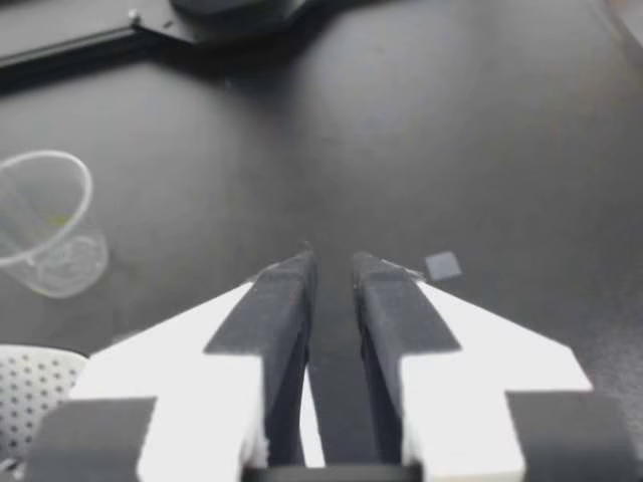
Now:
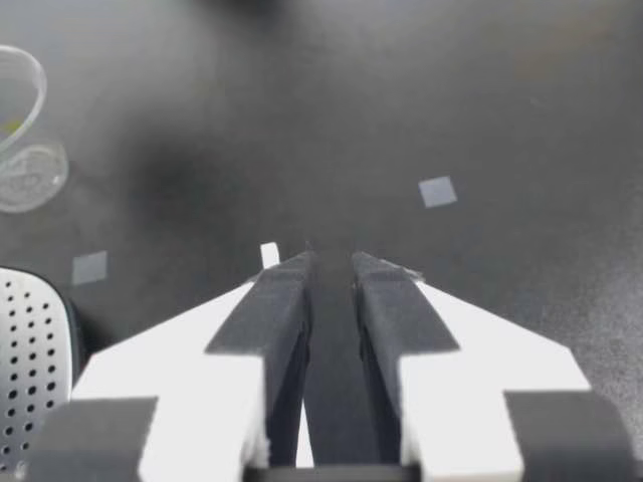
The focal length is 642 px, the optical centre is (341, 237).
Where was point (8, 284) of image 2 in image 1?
[55, 363]
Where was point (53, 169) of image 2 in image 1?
[95, 258]
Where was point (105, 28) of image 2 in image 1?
[140, 131]
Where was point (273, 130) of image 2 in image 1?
[292, 215]
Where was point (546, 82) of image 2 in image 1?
[537, 164]
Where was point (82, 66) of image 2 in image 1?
[120, 165]
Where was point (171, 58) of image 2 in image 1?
[198, 155]
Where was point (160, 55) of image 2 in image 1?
[188, 153]
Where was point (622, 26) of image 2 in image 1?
[604, 111]
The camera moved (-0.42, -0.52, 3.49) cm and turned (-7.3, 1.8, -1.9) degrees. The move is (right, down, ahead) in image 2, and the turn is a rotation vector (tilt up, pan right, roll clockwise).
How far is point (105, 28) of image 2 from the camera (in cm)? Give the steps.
In image 1: (140, 131)
Lens distortion: small
With the camera's turn undone = (140, 131) rotated by (7.3, -1.8, 1.9) degrees = (116, 36)
Shift in x = 116 − 105 = 11 px
Pixels from centre = 116 − 341 = -225 px
Depth = (focal length × move right − pixels from centre × move ahead) / shift = (642 × (-0.42) − (-225) × 3.49) / 11 = (-269.64 − (-785.25)) / 11 = 515.61 / 11 = 46.9 cm
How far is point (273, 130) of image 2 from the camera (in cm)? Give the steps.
In image 1: (292, 215)
Lens distortion: small
With the camera's turn undone = (292, 215) rotated by (7.3, -1.8, 1.9) degrees = (273, 130)
Shift in x = 273 − 273 = 0 px, too small to triangulate
Depth by eye ≈ 40.7 cm
